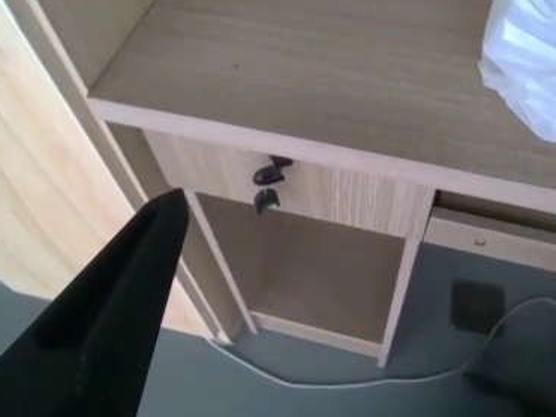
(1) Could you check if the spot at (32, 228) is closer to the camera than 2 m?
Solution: Yep.
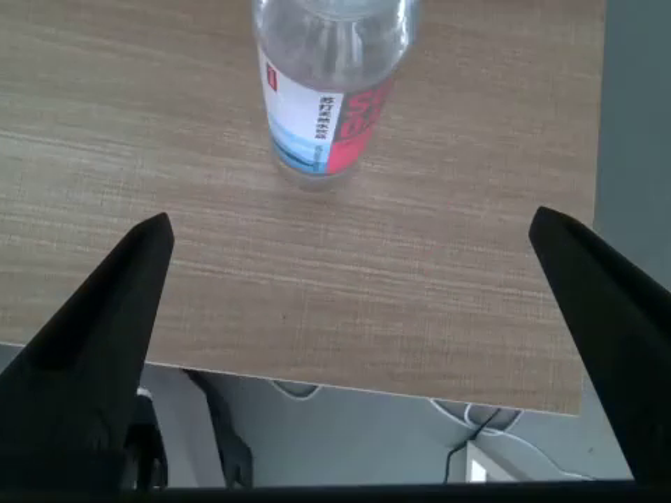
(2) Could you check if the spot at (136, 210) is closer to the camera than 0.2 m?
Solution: Nope.
